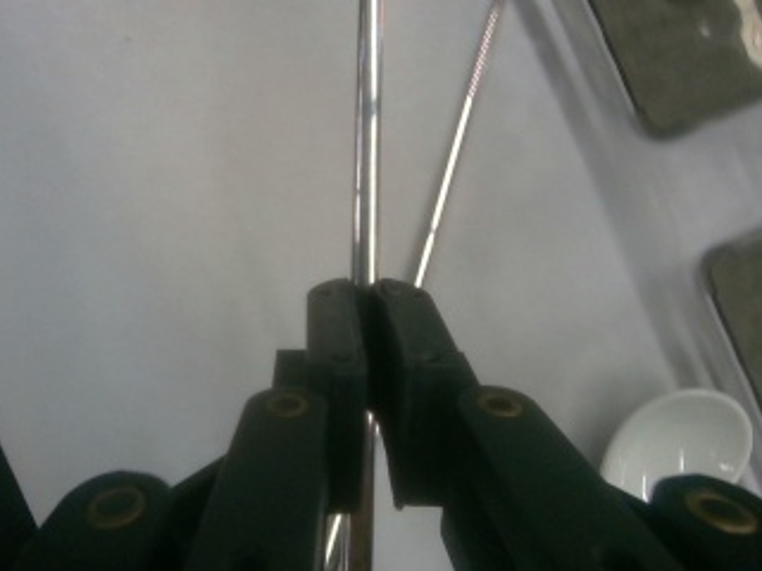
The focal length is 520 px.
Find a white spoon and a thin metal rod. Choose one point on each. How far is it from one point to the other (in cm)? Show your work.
White spoon: at (684, 434), depth ≈ 16.5 cm
Thin metal rod: at (425, 258), depth ≈ 17.6 cm
Offset across the image ≈ 10.0 cm
Depth offset = 17.6 - 16.5 = 1.1 cm
Total distance = √(offset across the image² + depth offset²) = √(10.0² + 1.1²) = 10.1 cm
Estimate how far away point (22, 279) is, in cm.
16.8
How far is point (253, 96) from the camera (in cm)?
17.5
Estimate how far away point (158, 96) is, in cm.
17.3
